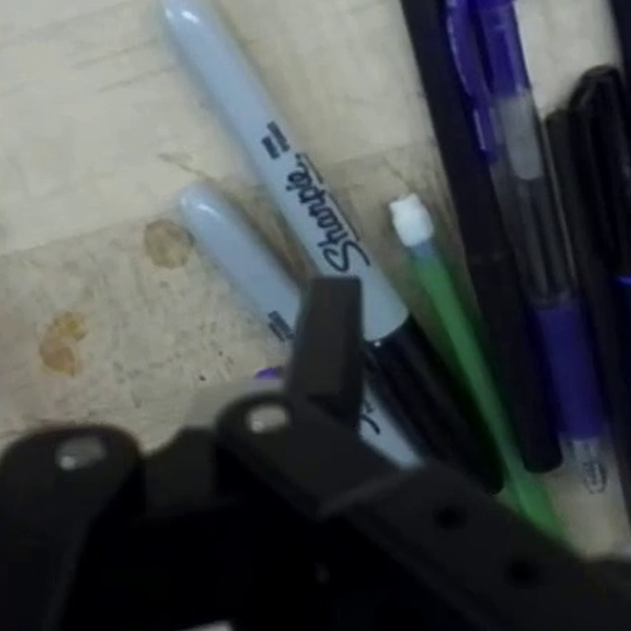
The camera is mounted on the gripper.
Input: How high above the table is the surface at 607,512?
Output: Its height is 0 millimeters.
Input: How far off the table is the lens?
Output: It's 213 millimeters up.
